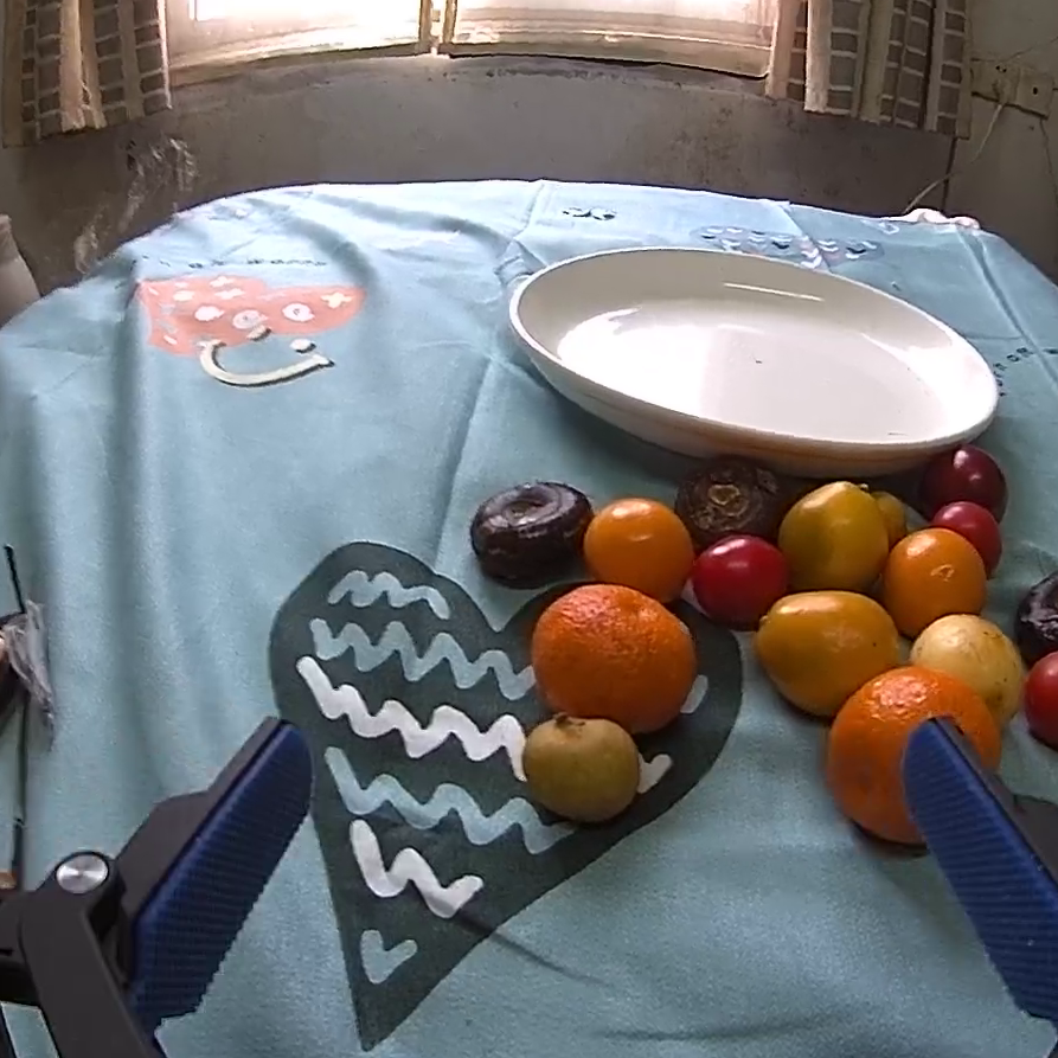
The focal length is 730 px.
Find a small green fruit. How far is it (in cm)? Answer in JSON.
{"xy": [581, 764], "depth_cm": 16.5}
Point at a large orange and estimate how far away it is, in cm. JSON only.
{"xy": [614, 652], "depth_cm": 18.5}
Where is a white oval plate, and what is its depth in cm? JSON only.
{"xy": [706, 352], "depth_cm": 39.0}
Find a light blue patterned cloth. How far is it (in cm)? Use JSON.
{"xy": [725, 1047], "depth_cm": 12.4}
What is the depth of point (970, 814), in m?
0.086
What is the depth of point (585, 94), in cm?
104.7
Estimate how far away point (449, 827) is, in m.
0.166
